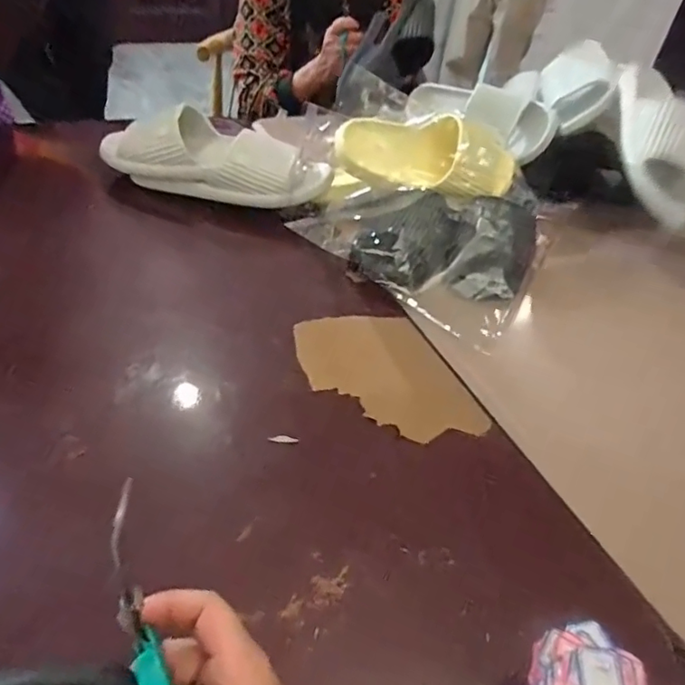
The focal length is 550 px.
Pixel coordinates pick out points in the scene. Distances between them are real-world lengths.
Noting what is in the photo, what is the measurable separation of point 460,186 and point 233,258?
0.321 m

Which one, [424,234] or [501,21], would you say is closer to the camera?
[424,234]

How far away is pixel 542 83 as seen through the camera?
33.73 inches

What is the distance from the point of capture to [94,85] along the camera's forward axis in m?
1.843

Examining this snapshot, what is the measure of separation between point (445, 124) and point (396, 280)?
0.235m

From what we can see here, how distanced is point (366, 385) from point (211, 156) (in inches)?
14.90

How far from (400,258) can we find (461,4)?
2246 millimetres

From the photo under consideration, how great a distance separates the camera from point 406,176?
0.690m

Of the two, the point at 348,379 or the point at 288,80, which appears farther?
the point at 288,80

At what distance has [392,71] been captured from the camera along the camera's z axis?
92.7 cm

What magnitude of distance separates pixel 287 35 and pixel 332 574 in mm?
1074

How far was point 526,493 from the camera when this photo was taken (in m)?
0.462

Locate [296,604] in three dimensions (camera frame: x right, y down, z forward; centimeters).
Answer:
(-3.1, 17.6, 37.3)

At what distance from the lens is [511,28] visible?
7.456 ft

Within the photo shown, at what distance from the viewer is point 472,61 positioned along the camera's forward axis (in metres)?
2.458

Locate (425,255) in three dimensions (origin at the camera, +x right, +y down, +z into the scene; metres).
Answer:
(0.098, -0.101, 0.639)

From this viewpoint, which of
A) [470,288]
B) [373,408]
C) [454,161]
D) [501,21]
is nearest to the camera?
[373,408]

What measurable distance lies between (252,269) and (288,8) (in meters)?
0.658

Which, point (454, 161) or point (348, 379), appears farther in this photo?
point (454, 161)

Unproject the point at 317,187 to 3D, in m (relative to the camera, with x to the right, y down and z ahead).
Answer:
(-0.033, -0.203, 0.716)

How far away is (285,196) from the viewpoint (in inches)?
27.69

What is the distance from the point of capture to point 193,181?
2.322 feet

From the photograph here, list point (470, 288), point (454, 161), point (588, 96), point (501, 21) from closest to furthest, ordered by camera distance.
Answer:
point (470, 288), point (454, 161), point (588, 96), point (501, 21)
